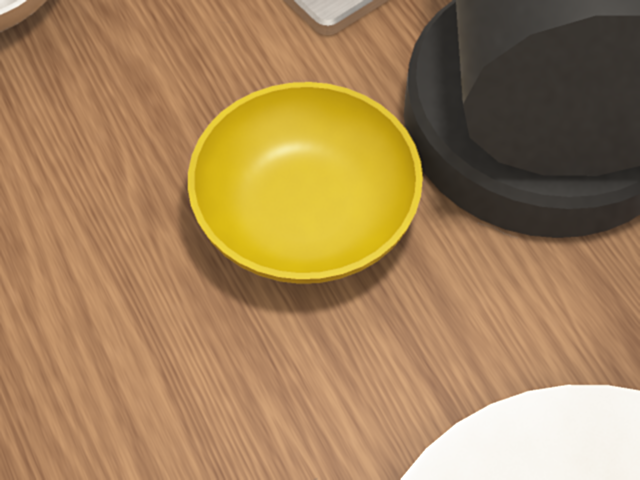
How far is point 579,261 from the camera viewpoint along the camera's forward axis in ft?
1.622

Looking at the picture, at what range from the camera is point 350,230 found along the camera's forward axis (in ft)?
1.635

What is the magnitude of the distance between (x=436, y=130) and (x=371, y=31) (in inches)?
4.01

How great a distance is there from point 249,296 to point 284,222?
41mm

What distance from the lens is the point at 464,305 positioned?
483 millimetres

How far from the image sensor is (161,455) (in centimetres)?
44.8

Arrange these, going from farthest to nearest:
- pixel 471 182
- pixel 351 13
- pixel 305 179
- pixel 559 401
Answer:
pixel 351 13 → pixel 305 179 → pixel 471 182 → pixel 559 401

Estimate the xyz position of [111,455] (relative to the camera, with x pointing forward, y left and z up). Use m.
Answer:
(0.448, 0.091, -0.094)

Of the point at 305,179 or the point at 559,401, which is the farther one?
the point at 305,179

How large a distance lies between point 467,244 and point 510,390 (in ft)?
0.251

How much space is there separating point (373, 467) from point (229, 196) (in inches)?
5.88

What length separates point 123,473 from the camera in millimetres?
444

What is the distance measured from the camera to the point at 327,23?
55.4 centimetres

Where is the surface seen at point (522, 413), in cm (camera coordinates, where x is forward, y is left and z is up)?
(44.2, -8.7, -7.4)

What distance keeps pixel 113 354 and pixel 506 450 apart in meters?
0.181

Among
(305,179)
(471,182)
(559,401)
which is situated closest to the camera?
(559,401)

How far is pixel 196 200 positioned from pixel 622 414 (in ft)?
0.694

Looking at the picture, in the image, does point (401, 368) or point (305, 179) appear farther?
point (305, 179)

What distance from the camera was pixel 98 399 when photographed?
1.510ft

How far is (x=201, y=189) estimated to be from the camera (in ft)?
1.609

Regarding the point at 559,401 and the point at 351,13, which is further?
the point at 351,13

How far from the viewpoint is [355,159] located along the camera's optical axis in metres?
0.516

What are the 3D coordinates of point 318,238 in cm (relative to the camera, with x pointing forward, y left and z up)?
(49.6, 0.1, 0.1)
